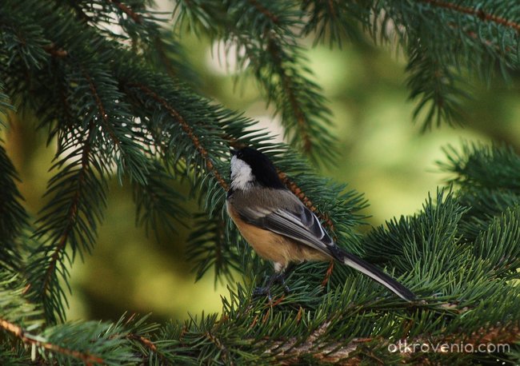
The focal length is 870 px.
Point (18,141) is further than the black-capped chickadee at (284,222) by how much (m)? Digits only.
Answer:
0.138
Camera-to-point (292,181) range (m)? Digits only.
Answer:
0.483
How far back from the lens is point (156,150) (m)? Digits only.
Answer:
0.488
